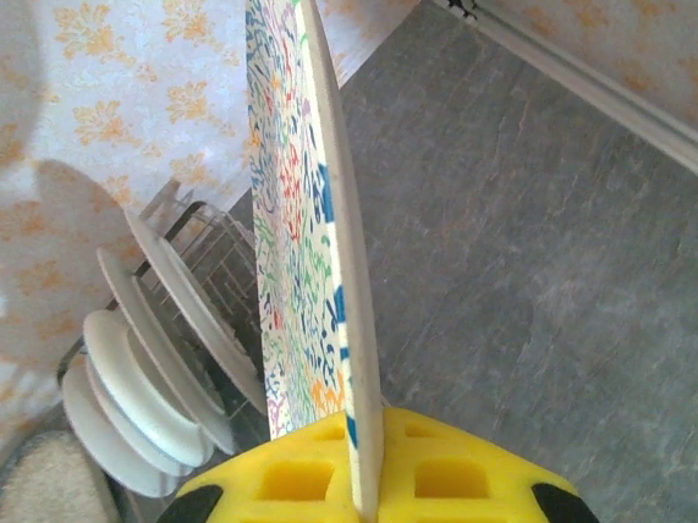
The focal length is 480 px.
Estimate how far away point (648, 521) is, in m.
0.402
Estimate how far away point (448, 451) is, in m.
0.073
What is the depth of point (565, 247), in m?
0.484
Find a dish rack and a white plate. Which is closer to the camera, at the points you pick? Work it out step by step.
Dish rack: at (215, 245), depth ≈ 67.8 cm
White plate: at (113, 452), depth ≈ 46.9 cm
Depths: 46.9 < 67.8
Answer: white plate
